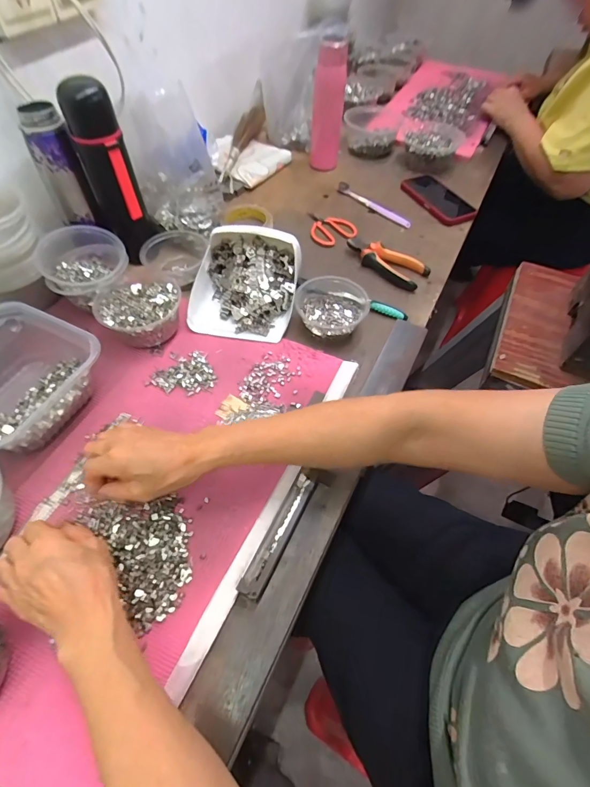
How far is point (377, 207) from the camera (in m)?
0.79
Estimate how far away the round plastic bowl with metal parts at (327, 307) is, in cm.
59.1
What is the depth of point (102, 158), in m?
0.54
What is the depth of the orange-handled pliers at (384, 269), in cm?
67.4
